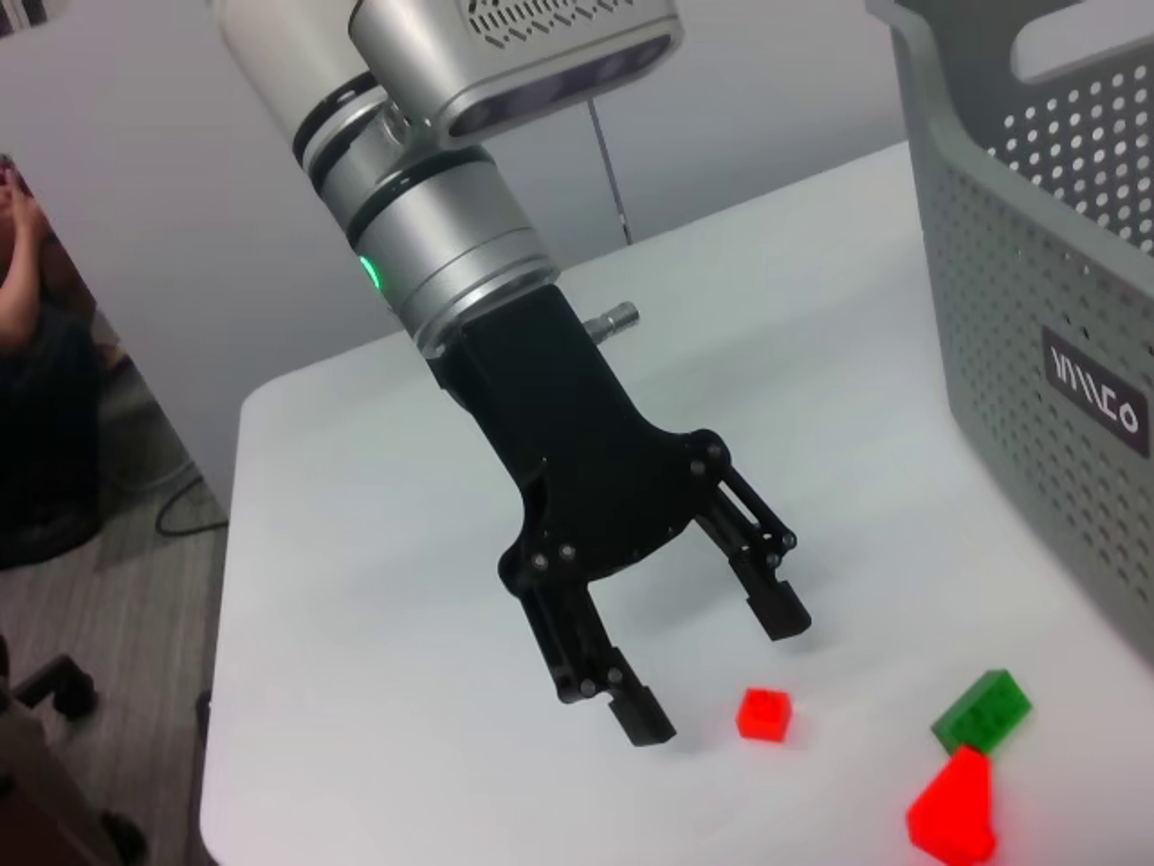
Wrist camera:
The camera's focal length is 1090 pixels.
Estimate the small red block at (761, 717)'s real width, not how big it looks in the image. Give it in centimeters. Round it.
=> 2
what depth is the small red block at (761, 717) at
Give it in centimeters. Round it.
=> 39
